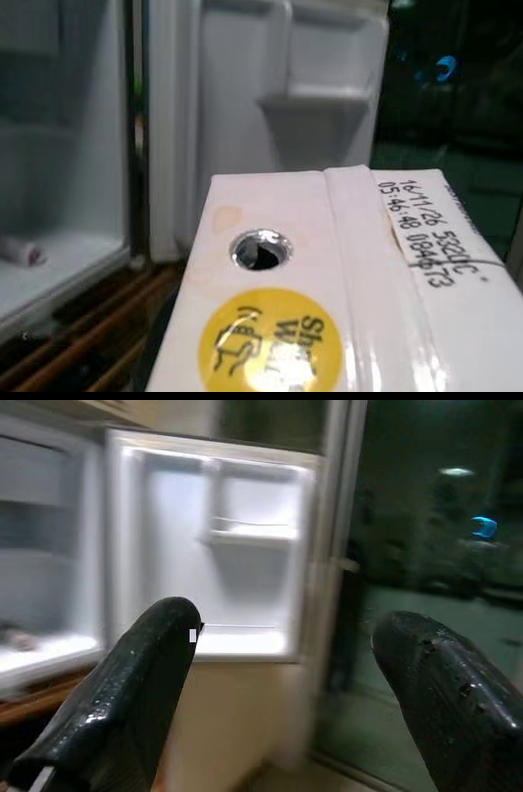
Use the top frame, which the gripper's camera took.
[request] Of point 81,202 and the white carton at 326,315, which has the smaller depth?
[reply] The white carton at 326,315 is closest.
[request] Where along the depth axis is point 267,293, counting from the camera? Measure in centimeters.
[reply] Looks like 6.9 centimeters.
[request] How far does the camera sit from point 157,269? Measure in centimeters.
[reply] That's 60.4 centimeters.
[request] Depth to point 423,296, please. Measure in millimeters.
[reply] It's 68 millimeters away.
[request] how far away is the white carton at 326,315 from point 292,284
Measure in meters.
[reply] Around 0.007 meters, point to point.
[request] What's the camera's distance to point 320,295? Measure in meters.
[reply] Somewhere near 0.068 meters.
